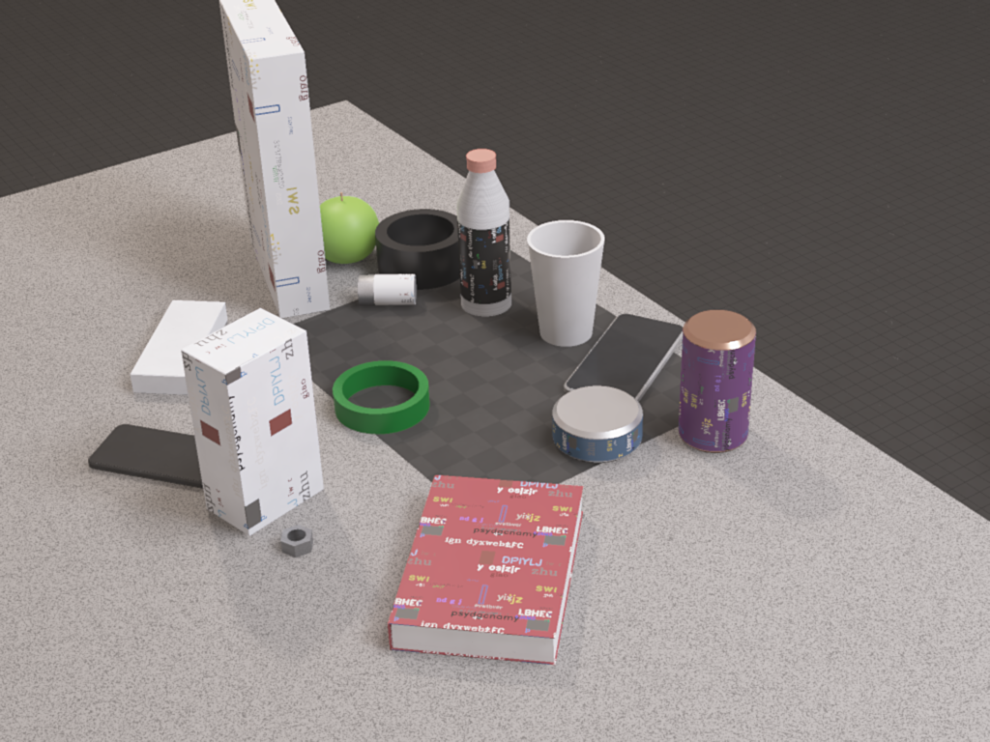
Q1. How far do you reckon the cup near 566,279 is from the battery near 387,290?
A1. 0.22 m

Q2. How far do you reckon the nut near 297,541 is from the box near 253,419?
A2. 0.11 m

Q3. As seen in the photo, which lies farther from the camera: the battery or the box near 253,419?
A3. the battery

